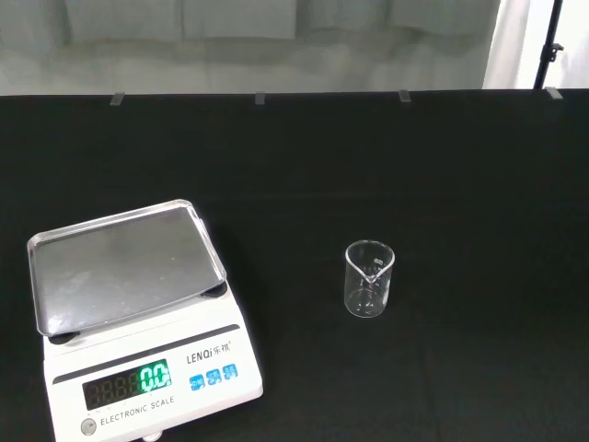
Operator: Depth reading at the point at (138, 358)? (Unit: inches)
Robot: 21.1 inches
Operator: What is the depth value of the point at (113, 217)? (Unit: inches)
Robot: 25.9 inches
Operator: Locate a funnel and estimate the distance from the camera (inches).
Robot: not found
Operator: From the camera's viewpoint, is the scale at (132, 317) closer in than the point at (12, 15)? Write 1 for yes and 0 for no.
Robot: 1
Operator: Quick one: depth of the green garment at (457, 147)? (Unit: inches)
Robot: can't see any green garment
